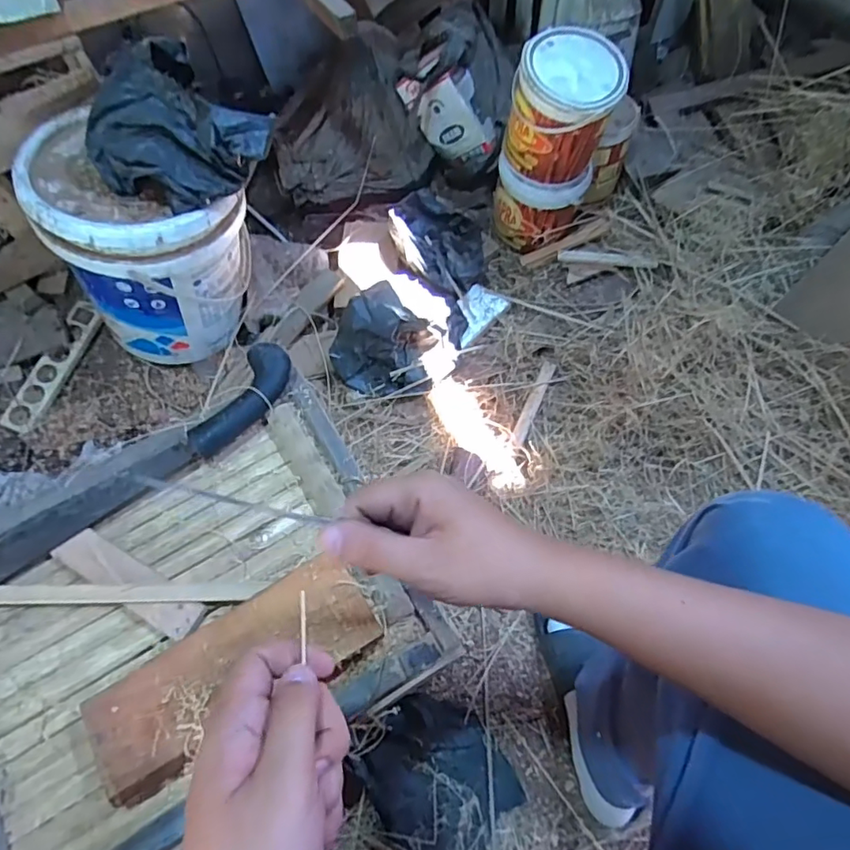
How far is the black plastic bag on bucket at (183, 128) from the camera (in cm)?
75.1
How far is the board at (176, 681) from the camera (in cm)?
44.5
